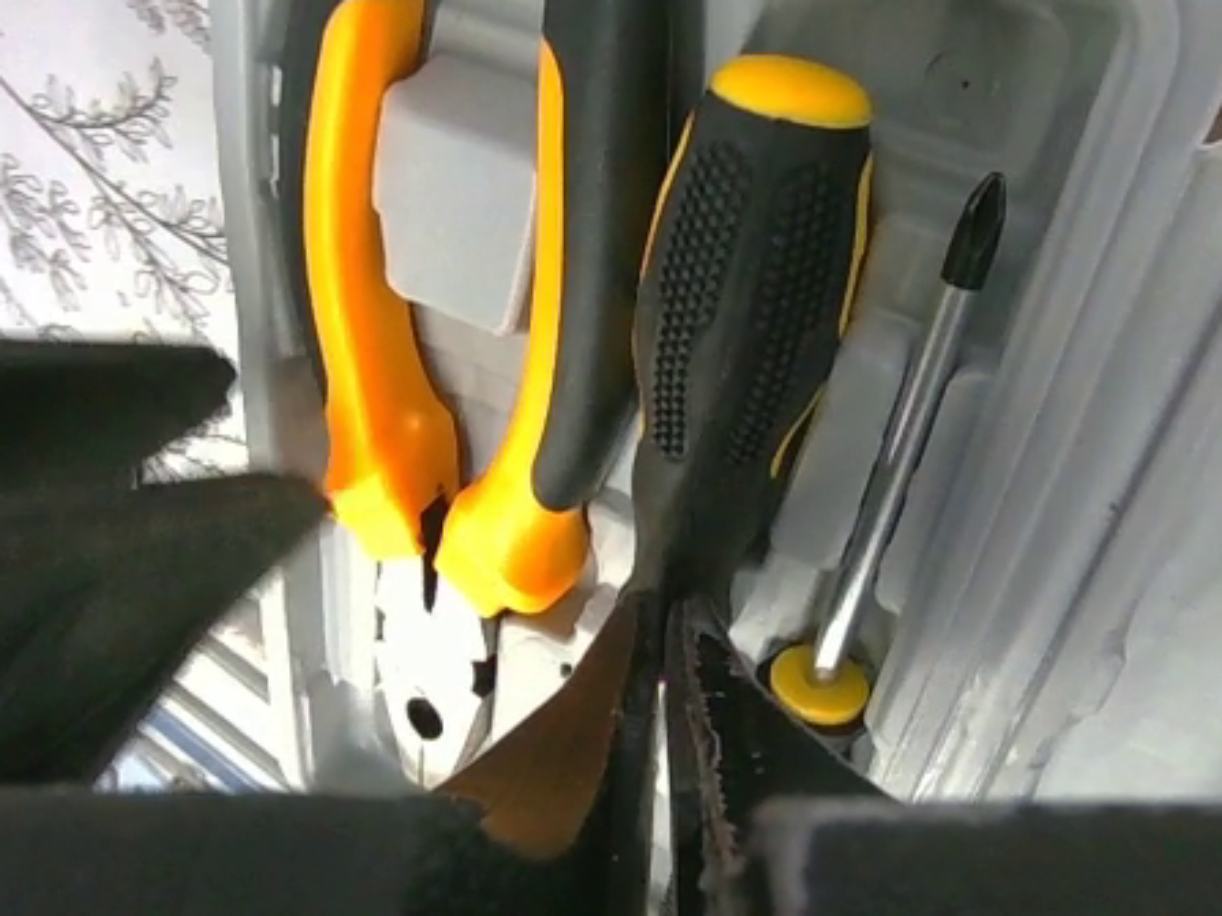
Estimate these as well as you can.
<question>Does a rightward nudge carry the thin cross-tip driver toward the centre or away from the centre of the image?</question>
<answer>away from the centre</answer>
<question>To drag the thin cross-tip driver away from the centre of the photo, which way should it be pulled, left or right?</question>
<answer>right</answer>
